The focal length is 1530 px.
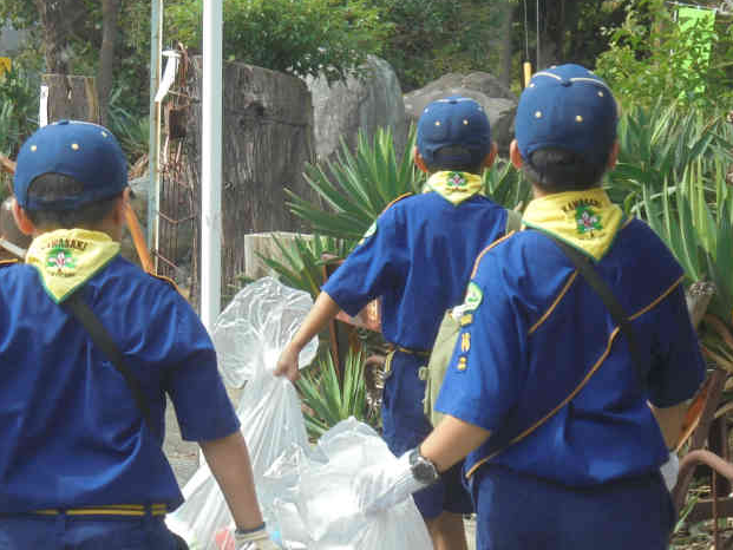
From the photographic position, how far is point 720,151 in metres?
7.15

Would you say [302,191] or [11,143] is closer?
[302,191]

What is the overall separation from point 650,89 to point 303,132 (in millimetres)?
2355

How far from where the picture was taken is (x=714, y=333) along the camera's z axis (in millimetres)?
5668

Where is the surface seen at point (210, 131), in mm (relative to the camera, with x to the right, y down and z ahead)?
(-775, -713, 7619)

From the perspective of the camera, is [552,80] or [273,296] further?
[273,296]

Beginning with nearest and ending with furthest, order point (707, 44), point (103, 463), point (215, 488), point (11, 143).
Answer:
point (103, 463) → point (215, 488) → point (707, 44) → point (11, 143)

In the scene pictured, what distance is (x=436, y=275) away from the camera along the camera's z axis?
472 cm

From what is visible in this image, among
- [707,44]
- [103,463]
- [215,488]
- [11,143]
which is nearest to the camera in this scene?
[103,463]

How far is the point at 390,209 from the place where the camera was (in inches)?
192

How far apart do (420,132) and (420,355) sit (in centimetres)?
74

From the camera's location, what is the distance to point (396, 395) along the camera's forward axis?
15.9 feet

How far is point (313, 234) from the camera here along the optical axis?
906cm

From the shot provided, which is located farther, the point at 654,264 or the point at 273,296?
the point at 273,296

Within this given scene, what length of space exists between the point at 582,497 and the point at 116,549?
38.7 inches

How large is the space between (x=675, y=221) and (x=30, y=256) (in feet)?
11.8

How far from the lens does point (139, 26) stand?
1711 centimetres

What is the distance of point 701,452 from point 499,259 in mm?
2136

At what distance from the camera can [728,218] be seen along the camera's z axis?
569 cm

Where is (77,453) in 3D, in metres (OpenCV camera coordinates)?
(-0.57, 0.35, 3.00)

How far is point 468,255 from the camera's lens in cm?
471

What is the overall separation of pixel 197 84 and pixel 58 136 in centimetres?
667

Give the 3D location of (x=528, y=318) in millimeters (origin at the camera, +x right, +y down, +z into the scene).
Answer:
(345, 92, 3256)
